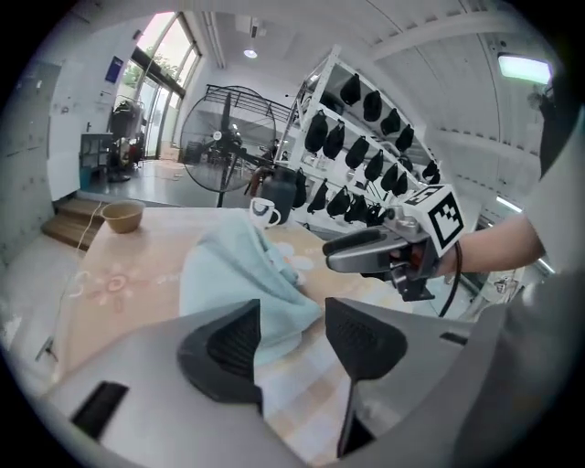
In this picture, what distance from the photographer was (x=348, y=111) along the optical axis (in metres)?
1.242

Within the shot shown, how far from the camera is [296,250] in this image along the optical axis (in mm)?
425

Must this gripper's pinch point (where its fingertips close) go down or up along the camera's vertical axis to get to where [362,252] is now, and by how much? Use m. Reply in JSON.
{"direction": "up", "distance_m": 0.027}

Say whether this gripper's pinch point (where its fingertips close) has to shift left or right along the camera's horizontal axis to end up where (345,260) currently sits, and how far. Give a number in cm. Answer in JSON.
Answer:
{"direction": "right", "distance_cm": 5.8}

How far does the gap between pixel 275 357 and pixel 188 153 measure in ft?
4.300

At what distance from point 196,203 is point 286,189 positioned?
5.181 ft

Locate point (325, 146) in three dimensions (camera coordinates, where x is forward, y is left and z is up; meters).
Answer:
(0.870, -0.223, 0.600)

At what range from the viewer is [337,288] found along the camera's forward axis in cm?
32.2

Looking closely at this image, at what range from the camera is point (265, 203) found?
438mm

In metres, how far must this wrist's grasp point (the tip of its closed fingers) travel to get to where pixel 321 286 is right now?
0.222

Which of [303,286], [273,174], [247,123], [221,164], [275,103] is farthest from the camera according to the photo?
[275,103]

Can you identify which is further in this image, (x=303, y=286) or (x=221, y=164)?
(x=221, y=164)

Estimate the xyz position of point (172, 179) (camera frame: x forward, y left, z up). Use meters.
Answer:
(2.000, 2.275, 0.980)

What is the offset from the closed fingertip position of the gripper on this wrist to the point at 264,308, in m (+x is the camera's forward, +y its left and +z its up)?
(0.031, 0.041, -0.032)

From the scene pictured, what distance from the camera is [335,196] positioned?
3.556ft

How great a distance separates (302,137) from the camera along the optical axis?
81.0 centimetres

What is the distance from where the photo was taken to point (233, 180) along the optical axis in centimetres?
101.1

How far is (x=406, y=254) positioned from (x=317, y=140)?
35.55 inches

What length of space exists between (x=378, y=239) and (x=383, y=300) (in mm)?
266

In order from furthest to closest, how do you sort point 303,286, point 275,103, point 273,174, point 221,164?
point 275,103 > point 221,164 > point 273,174 > point 303,286

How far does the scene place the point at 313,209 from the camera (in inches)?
40.86

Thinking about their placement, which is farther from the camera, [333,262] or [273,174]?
[273,174]

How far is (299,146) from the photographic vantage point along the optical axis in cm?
83.5

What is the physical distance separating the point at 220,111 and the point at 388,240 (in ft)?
4.005

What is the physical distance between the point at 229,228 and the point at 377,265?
19.4 cm

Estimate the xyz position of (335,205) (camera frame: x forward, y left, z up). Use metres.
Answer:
(1.089, -0.340, 0.218)
